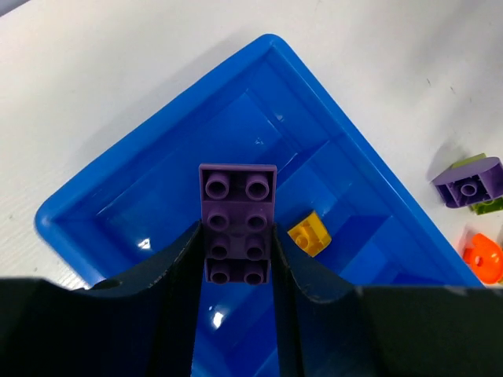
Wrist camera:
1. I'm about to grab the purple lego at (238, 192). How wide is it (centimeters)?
3.2 cm.
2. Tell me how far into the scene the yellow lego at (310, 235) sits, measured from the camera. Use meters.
0.272 m.
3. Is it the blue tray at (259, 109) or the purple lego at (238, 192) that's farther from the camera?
The blue tray.
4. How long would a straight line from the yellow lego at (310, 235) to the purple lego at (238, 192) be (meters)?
0.151 m.
